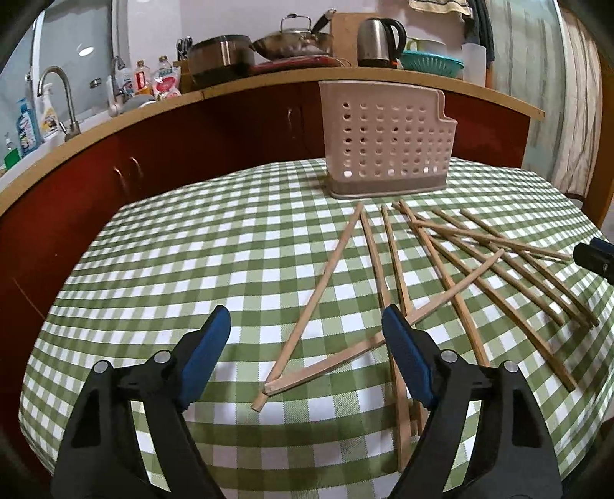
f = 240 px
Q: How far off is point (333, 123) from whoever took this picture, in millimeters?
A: 239 millimeters.
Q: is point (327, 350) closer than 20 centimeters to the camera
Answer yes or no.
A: Yes.
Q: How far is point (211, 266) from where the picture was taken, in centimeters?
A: 21.7 centimeters.
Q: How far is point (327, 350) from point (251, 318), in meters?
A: 0.062 meters.
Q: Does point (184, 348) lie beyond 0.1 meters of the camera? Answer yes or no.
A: No.
